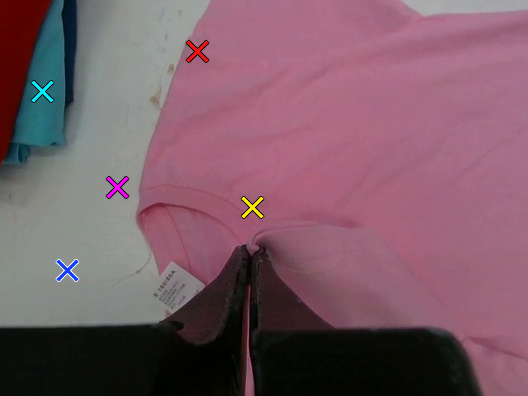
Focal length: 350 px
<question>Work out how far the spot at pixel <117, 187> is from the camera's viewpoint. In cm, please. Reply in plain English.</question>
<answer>Maybe 28.5 cm.</answer>
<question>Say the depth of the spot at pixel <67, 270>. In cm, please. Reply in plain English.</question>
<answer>It's about 27.6 cm away.</answer>
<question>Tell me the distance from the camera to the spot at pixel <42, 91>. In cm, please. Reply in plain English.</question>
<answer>Roughly 26.5 cm from the viewpoint.</answer>
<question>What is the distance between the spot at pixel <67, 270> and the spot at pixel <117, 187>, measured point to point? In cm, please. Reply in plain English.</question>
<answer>Just about 7.4 cm.</answer>
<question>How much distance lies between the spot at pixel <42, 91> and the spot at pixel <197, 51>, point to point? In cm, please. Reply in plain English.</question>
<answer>My estimate is 12.4 cm.</answer>
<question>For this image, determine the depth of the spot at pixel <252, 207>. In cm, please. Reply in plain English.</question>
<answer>Depth: 27.6 cm.</answer>
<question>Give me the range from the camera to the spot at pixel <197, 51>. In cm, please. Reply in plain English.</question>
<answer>30.1 cm or so.</answer>
